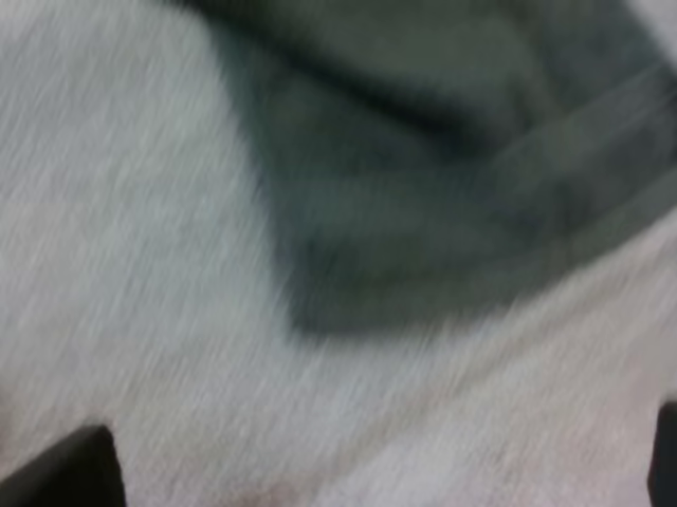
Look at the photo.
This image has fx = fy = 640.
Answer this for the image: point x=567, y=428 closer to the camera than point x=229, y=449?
No.
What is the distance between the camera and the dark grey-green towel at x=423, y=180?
294 millimeters.
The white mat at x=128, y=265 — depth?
Somewhere near 238 millimeters.
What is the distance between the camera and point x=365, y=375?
I'd estimate 258 millimeters.
